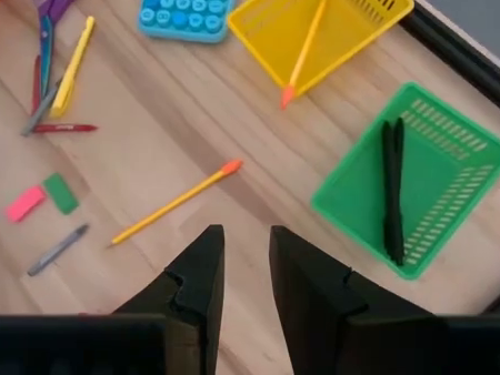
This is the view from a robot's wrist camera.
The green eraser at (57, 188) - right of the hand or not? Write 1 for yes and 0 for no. 0
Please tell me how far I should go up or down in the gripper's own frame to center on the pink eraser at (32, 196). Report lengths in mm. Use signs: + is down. 116
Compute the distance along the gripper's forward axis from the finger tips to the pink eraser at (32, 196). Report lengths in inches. 11.7
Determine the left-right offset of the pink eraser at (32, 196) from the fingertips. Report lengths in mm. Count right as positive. -229
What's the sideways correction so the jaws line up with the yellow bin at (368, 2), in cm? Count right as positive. 15.6
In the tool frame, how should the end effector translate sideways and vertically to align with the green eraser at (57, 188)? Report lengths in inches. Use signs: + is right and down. (-7.9, 4.2)
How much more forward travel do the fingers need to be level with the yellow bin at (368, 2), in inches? 13.3
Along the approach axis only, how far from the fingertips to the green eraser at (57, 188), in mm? 301
